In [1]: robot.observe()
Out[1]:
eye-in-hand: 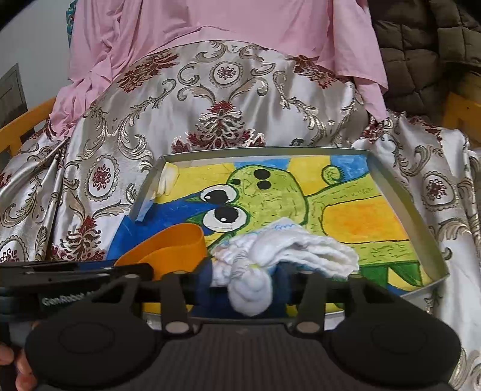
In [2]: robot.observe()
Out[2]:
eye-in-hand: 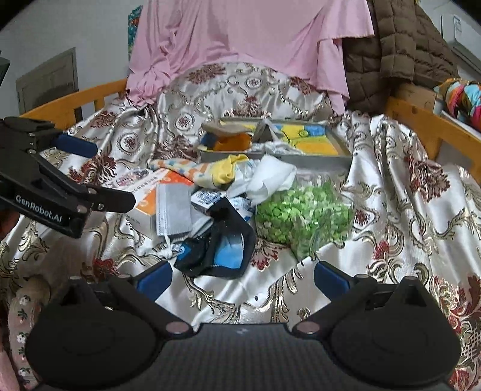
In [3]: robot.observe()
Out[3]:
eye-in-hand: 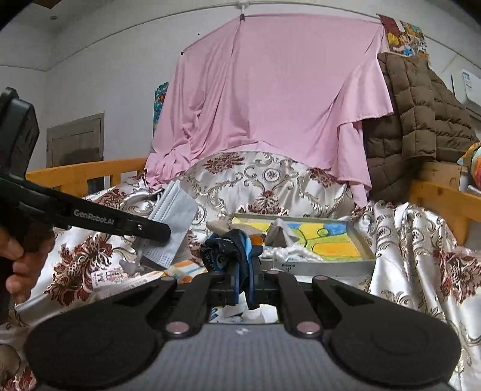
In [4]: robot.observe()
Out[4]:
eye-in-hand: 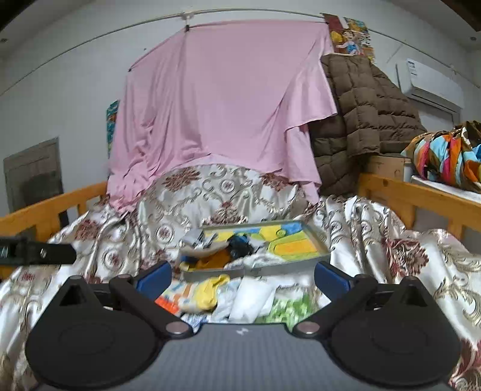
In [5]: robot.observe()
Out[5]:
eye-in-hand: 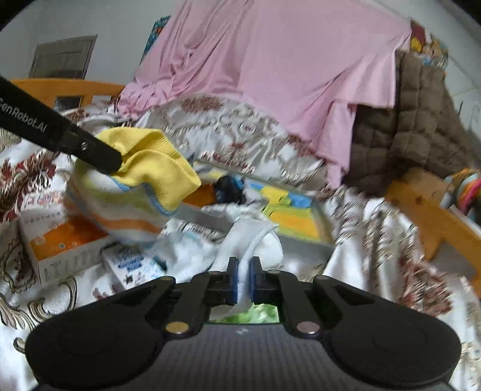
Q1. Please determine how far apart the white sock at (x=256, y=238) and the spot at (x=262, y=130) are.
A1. about 597 millimeters

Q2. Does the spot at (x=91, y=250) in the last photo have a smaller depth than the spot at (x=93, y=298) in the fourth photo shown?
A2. no

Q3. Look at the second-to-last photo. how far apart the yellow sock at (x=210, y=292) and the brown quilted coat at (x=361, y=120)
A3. about 742 millimeters

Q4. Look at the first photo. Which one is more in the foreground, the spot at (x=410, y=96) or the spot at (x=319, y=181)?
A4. the spot at (x=319, y=181)

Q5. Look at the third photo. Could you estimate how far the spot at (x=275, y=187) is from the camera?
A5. about 710 millimeters

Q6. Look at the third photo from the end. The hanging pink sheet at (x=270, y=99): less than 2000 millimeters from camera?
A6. yes

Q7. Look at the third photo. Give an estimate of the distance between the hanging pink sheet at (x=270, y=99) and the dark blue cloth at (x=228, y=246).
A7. about 1105 millimeters

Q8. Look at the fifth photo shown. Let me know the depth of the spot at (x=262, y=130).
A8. about 680 millimeters

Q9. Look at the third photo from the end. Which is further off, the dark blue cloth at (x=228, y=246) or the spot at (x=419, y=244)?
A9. the spot at (x=419, y=244)

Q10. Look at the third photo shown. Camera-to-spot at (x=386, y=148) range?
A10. about 713 millimeters

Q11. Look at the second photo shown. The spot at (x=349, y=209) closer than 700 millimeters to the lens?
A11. yes

